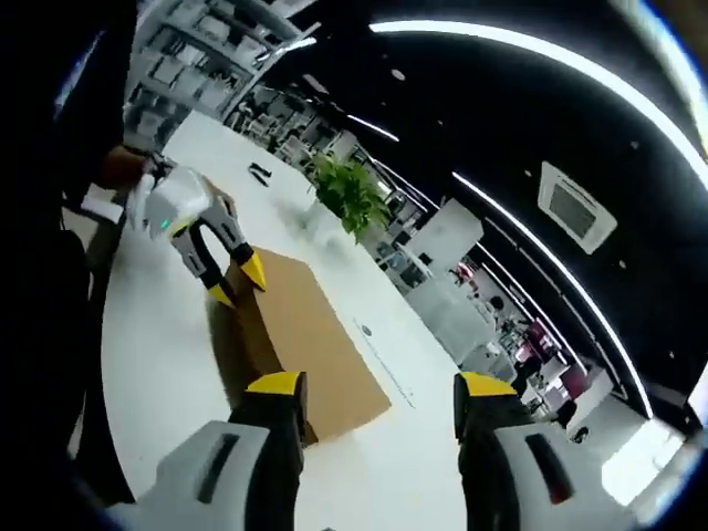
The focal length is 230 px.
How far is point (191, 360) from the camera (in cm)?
21.4
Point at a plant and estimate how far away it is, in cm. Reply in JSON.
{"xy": [347, 193], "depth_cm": 80.5}
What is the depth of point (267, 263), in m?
0.346
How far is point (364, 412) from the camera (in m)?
0.267
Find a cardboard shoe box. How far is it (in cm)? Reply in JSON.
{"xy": [289, 326], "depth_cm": 28.5}
